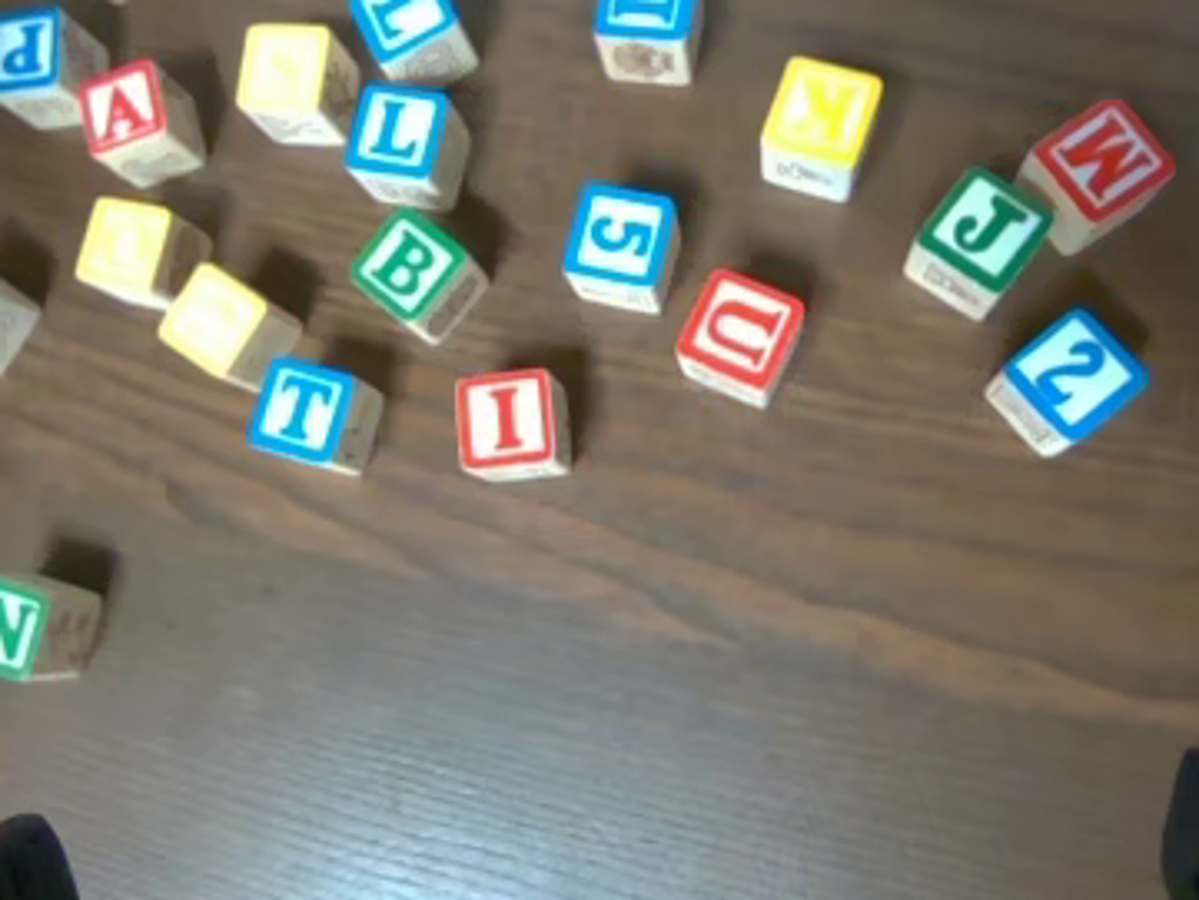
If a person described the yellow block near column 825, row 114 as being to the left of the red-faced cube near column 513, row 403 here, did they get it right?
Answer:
no
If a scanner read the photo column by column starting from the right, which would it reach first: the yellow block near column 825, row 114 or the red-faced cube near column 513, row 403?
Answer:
the yellow block
